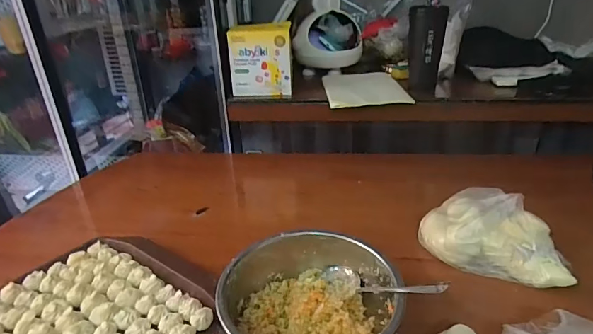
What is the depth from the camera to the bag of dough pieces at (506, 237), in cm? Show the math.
Edges: (418, 241), (575, 277)
True span across the line of sight ≈ 21.8 cm
Span in the image = √((575 - 418)² + (277 - 241)²) = 161 px
Focal length ≈ 400 px
Depth = focal length × true span / span in the image = 400 × 21.8 / 161 = 54.2 cm
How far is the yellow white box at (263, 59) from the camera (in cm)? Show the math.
Edges: (259, 23), (259, 97)
True span across the line of sight ≈ 16.9 cm
Span in the image = 97 - 23 = 74 px
Depth = focal length × true span / span in the image = 400 × 16.9 / 74 = 91.4 cm
